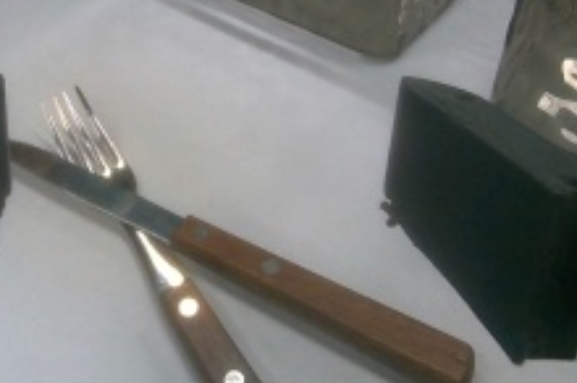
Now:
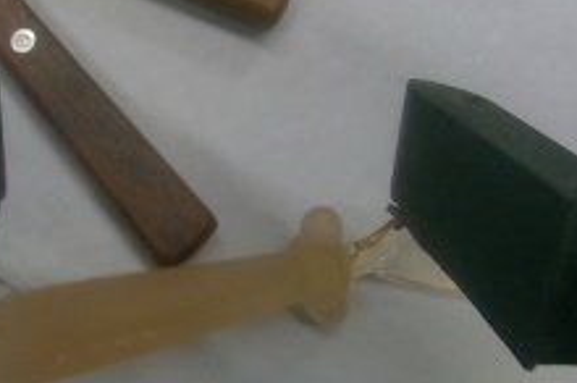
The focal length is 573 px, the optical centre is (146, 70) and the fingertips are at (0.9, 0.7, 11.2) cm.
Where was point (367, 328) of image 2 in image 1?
out of view
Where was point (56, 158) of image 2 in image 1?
out of view
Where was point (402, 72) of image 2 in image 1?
out of view
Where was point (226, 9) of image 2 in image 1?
[412, 373]
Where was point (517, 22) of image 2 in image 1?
out of view
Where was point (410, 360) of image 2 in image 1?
out of view
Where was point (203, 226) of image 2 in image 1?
out of view
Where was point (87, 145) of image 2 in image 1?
out of view
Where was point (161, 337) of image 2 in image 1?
out of view
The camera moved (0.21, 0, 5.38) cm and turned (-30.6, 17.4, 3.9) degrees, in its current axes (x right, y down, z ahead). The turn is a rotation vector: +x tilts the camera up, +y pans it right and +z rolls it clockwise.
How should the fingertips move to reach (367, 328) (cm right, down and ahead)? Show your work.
Match in image 1: out of view, so can't triangulate
Estimated depth ≈ 12.9 cm
Right of the camera = (x − centre x) × depth / focal length = (367 − 146) × 12.9 / 573 = 5.0 cm
Down from the camera = (y − centre y) × depth / focal length = (328 − 70) × 12.9 / 573 = 5.8 cm
From the fingertips = (right, down, depth) − fingertips = (5.0, 5.8, 12.9) − (0.9, 0.7, 11.2) = (4.1, 5.1, 1.7) cm
Between the fingers? no
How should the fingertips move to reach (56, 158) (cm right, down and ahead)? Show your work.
Match in image 1: out of view, so can't triangulate
Estimated depth ≈ 13.7 cm
Right of the camera = (x − centre x) × depth / focal length = (56 − 146) × 13.7 / 573 = -2.2 cm
Down from the camera = (y − centre y) × depth / focal length = (158 − 70) × 13.7 / 573 = 2.1 cm
From the fingertips = (right, down, depth) − fingertips = (-2.2, 2.1, 13.7) − (0.9, 0.7, 11.2) = (-3.1, 1.4, 2.5) cm
Between the fingers? no
